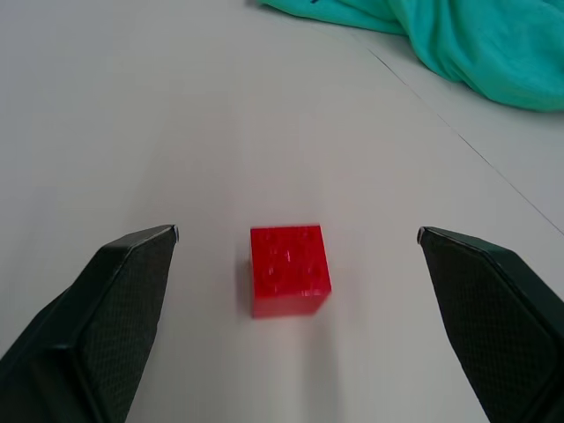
**Question:** Edge to edge, how wide is the red cube seen at <288, 268> in inches?
**Answer:** Roughly 1.2 in

**Question:** I'd like to know the distance between the red cube seen at <288, 268> and the teal cloth seen at <458, 49>. Use inches.
**Answer:** Roughly 10.1 in

**Question:** What's the distance from my viewpoint to the teal cloth seen at <458, 49> in inches?
**Answer:** Roughly 11.0 in

**Question:** Depth reading at the red cube seen at <288, 268> in inches?
**Answer:** Roughly 5.3 in

